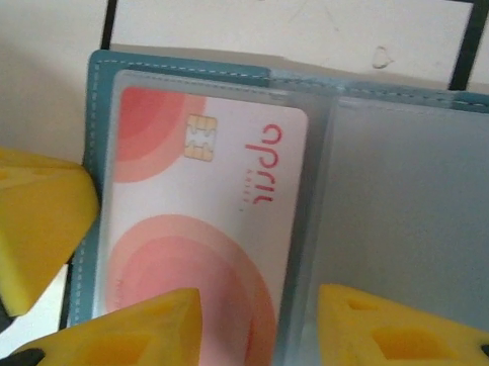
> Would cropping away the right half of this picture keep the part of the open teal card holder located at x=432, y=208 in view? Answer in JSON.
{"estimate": "no"}
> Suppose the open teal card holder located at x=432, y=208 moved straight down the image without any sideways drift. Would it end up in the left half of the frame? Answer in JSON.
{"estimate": "no"}
